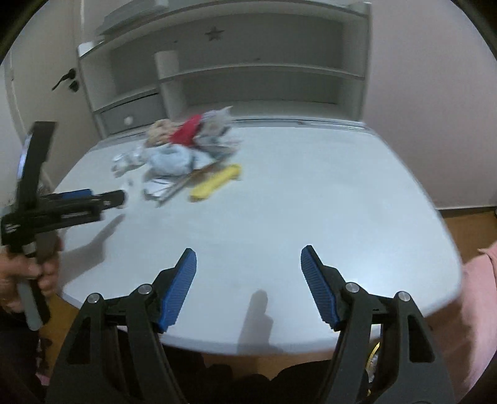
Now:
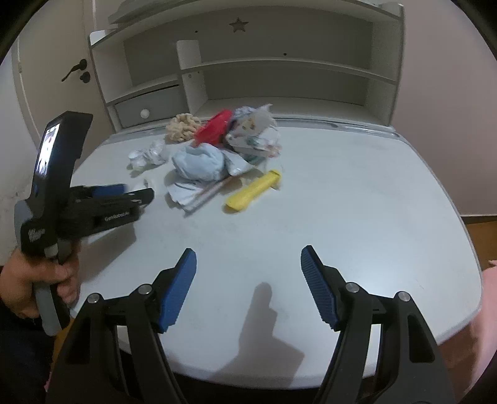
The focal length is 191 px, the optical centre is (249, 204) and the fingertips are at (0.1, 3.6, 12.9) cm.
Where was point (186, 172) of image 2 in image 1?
[159, 170]
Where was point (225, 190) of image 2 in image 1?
[192, 182]
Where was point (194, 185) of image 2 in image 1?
[166, 180]
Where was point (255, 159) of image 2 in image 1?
[218, 155]
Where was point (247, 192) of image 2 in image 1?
[210, 183]
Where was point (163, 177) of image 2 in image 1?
[141, 175]
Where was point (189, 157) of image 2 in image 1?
[161, 156]
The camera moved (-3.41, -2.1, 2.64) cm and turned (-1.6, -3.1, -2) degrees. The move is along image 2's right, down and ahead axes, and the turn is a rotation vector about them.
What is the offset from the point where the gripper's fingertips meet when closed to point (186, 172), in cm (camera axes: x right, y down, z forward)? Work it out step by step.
Same point in image 1: (159, 170)
Lens distortion: too large to triangulate
Estimated depth ≈ 22.5 cm
Right of the camera ≈ -7.7 cm
Down from the camera ≈ -3.8 cm
From the fingertips = (right, down, depth) − fingertips = (-7.7, -3.8, 22.5) − (0.1, 3.6, 12.9) = (-7.8, -7.4, 9.6) cm
Would the fingertips close on that exact spot? no
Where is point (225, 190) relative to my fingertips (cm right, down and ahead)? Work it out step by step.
Same point in image 1: (192, 182)
Lens distortion: too large to triangulate
Estimated depth ≈ 23.3 cm
Right of the camera = (x − centre x) × depth ÷ focal length = (225 − 249) × 23.3 ÷ 191 = -2.9 cm
Down from the camera = (y − centre y) × depth ÷ focal length = (190 − 204) × 23.3 ÷ 191 = -1.7 cm
From the fingertips = (right, down, depth) − fingertips = (-2.9, -1.7, 23.3) − (0.1, 3.6, 12.9) = (-3.0, -5.3, 10.4) cm
Would the fingertips close on that exact spot? no
